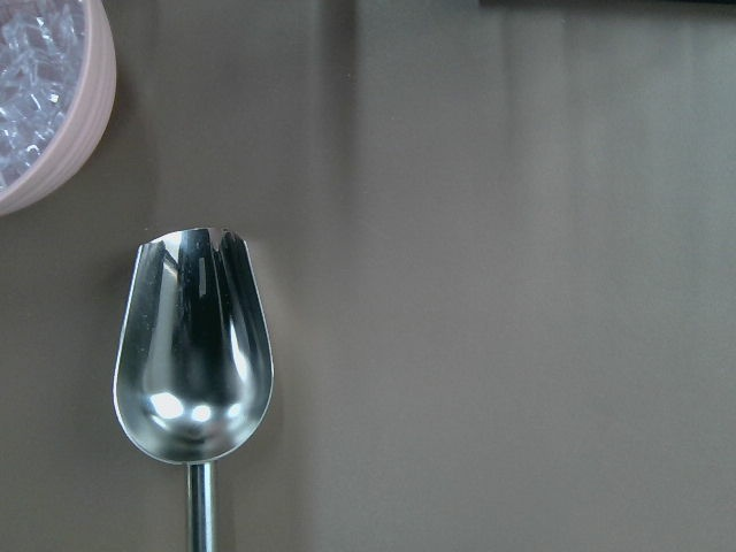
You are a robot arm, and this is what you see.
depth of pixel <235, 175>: 14.2 inches
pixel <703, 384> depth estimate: 14.2 inches
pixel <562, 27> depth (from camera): 14.2 inches
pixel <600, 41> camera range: 14.2 inches
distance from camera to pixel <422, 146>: 14.2 inches
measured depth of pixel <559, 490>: 14.2 inches
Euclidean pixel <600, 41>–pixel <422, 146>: 5.5 inches
